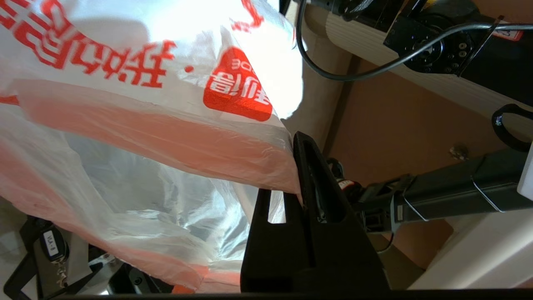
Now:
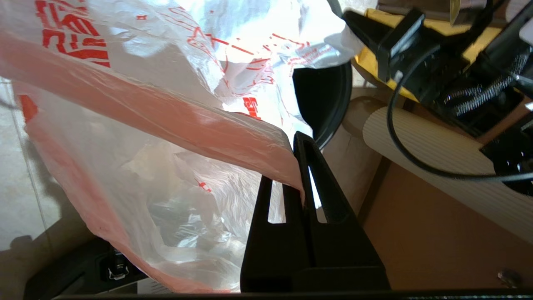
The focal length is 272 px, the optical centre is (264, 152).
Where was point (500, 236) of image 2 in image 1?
[454, 116]
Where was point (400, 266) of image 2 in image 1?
[371, 160]
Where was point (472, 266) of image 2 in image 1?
[430, 148]
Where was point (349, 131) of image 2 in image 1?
[313, 31]
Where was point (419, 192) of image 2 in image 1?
[386, 89]
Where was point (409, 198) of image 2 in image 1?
[377, 97]
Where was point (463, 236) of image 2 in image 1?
[423, 123]
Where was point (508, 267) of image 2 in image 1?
[459, 140]
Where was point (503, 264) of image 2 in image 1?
[455, 141]
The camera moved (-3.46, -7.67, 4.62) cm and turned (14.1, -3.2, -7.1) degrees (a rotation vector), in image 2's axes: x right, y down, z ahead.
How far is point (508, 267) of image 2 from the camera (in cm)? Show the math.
In image 1: (459, 140)
Lens distortion: small
Without the rotation = (459, 140) rotated by (-14.1, 3.2, 7.1) degrees = (485, 236)
Shift in y = 236 - 267 = -31 px
Pixels from centre = 236 - 152 = 84 px
Depth = (focal length * move down - pixels from centre * move ahead) / shift = (272 * (-7.67) - 84 * 4.62) / (-31) = (-2086.24 - 388.08) / (-31) = -2474.32 / (-31) = 79.8 cm
